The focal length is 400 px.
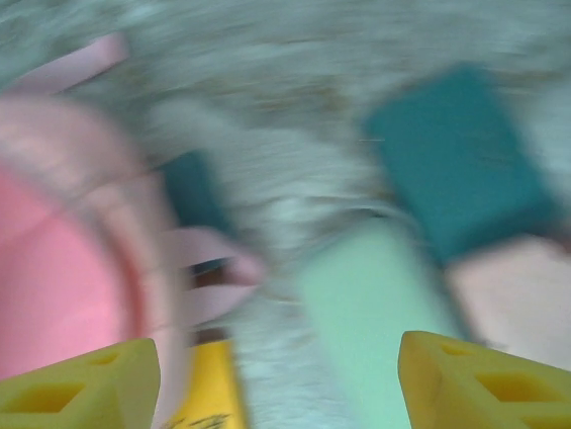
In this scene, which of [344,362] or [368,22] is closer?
[344,362]

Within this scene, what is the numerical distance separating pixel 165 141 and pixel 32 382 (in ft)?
0.91

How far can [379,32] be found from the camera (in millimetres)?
273

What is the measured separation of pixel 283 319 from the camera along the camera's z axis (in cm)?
28.2

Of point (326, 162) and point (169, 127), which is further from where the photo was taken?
point (169, 127)

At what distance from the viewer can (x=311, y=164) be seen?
28.3 centimetres

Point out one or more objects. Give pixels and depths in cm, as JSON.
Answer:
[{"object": "case", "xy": [373, 316], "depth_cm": 22.0}, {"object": "teal block", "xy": [454, 159], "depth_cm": 23.5}]

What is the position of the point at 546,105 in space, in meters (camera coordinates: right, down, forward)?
(0.156, -0.065, 0.237)

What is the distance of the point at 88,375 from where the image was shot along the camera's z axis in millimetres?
72

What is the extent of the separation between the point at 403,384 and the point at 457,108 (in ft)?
0.63

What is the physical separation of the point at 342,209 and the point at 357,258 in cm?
5.5

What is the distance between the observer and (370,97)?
272mm

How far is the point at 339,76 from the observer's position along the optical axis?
11.05 inches

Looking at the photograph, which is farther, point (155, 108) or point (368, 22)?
point (155, 108)

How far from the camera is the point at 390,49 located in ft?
0.89

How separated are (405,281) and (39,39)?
0.42 m

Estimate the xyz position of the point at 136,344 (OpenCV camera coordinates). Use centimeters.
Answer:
(-3.3, 2.8, 8.6)

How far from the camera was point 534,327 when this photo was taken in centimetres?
18.5
